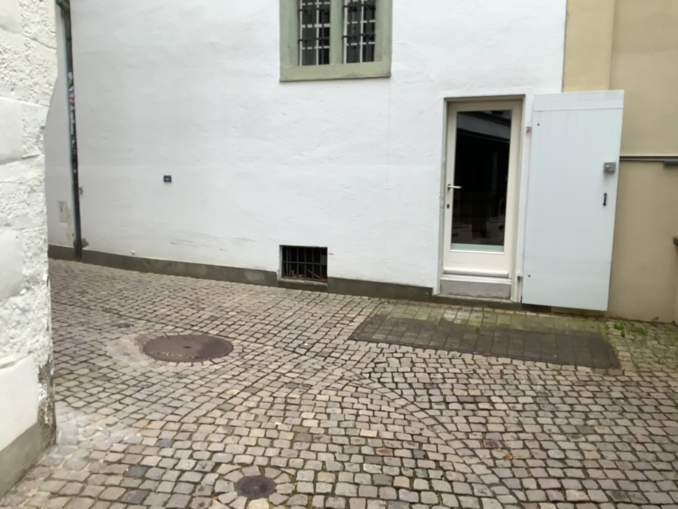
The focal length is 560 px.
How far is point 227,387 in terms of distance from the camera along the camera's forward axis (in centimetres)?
386

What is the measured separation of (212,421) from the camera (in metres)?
3.32

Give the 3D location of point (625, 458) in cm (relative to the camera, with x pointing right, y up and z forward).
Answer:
(157, -110, 302)

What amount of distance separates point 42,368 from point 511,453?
2525 millimetres

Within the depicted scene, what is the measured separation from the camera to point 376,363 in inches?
178

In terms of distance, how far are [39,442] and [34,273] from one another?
86 centimetres

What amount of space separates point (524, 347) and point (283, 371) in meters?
2.16

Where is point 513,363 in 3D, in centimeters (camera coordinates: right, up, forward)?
(145, -87, 448)

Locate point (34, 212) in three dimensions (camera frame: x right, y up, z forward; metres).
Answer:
(-1.45, 0.21, 2.72)

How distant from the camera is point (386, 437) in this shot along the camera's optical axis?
10.6ft

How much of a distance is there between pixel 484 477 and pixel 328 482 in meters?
0.80

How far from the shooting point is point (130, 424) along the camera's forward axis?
3.19m

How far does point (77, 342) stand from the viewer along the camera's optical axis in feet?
14.8

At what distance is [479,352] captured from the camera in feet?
15.7

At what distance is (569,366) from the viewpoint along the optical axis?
4414mm

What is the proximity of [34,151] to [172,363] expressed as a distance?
2052mm

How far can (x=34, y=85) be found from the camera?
2.63m
